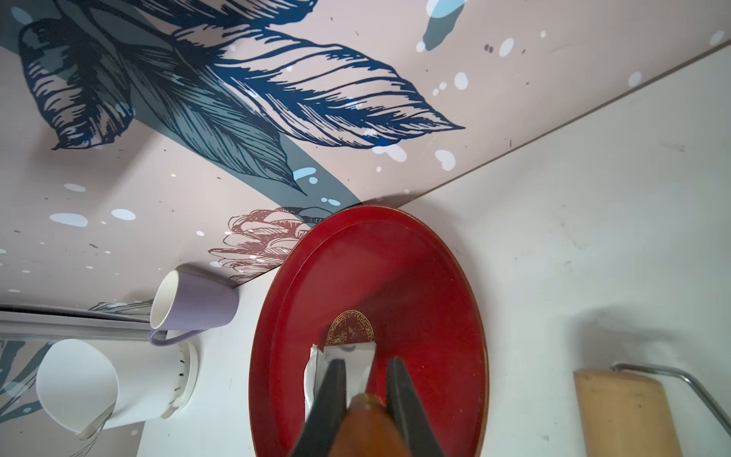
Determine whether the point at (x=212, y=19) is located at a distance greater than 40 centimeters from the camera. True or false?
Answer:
False.
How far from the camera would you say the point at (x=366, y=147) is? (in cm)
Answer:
27.1 centimeters.
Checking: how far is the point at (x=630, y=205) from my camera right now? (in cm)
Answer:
19.2 centimeters.
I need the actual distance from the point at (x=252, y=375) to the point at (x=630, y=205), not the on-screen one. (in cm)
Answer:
42.4 centimeters.
